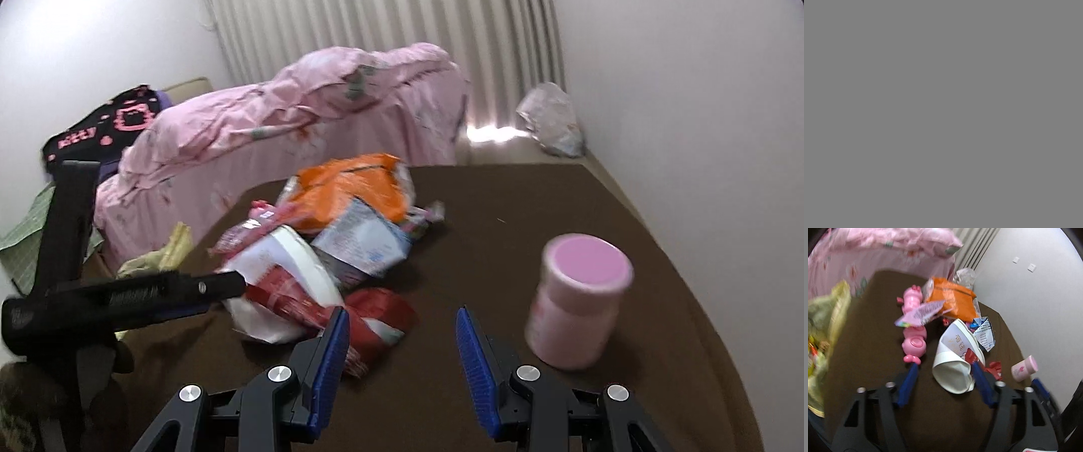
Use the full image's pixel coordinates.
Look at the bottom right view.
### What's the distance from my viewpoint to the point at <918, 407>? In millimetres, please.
About 102 millimetres from the camera.

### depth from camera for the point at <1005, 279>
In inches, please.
Roughly 38.6 inches.

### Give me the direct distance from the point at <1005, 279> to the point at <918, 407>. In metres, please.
Roughly 1.409 metres.

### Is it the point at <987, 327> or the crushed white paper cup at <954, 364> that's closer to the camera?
The crushed white paper cup at <954, 364> is nearer the lens.

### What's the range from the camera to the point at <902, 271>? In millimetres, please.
Approximately 345 millimetres.

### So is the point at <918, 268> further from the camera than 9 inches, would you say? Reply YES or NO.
YES.

